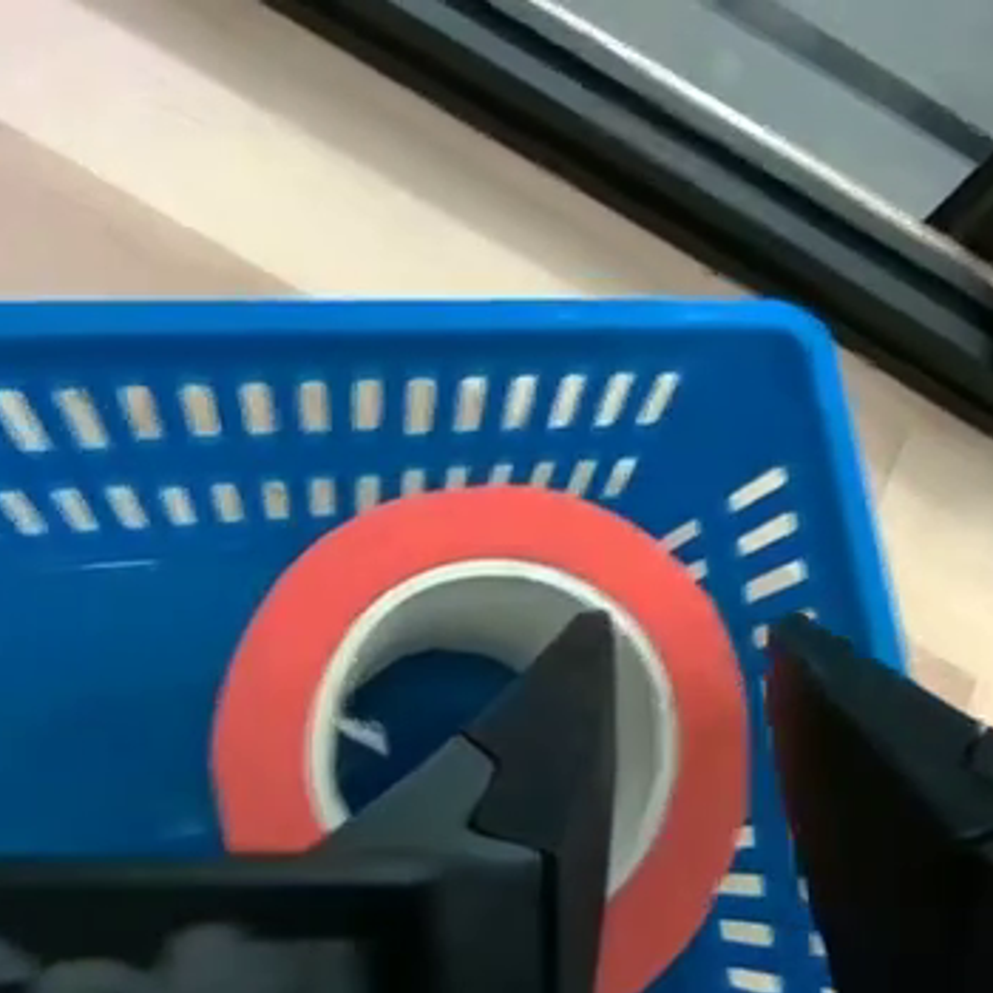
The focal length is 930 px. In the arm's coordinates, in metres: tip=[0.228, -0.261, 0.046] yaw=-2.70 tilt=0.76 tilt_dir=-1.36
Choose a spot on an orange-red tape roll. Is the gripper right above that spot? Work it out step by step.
Orange-red tape roll: pixel (486, 526)
Spot straight below the gripper: (696, 679)
Error right in the image ≈ -0.027 m
Error up in the image ≈ 0.018 m
Image right, in the arm's axes = (cos(yaw), sin(yaw)) = (cos(-2.70), sin(-2.70)) = (-0.904, -0.427)
Image up, in the arm's axes = (-sin(yaw), cos(yaw)) = (0.427, -0.904)
Move = error right × image right + error up × image up = -0.027 × (-0.904, -0.427) + 0.018 × (0.427, -0.904) = (0.032, -0.005) m
Target = tip + move = (0.228, -0.261) + (0.032, -0.005) = (0.260, -0.266) m
Distance to move = √(0.032² + (-0.005)²) = 0.032 m
Lined up (within 0.02 m)? 0.032 ≥ 0.02, so no
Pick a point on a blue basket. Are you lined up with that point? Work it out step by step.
Blue basket: pixel (32, 480)
Spot straight below the gripper: (696, 679)
Error right in the image ≈ -0.091 m
Error up in the image ≈ 0.030 m
Image right, in the arm's axes = (cos(yaw), sin(yaw)) = (cos(-2.70), sin(-2.70)) = (-0.904, -0.427)
Image up, in the arm's axes = (-sin(yaw), cos(yaw)) = (0.427, -0.904)
Move = error right × image right + error up × image up = -0.091 × (-0.904, -0.427) + 0.030 × (0.427, -0.904) = (0.095, 0.012) m
Target = tip + move = (0.228, -0.261) + (0.095, 0.012) = (0.323, -0.249) m
Distance to move = √(0.095² + 0.012²) = 0.096 m
Lined up (within 0.02 m)? 0.096 ≥ 0.02, so no
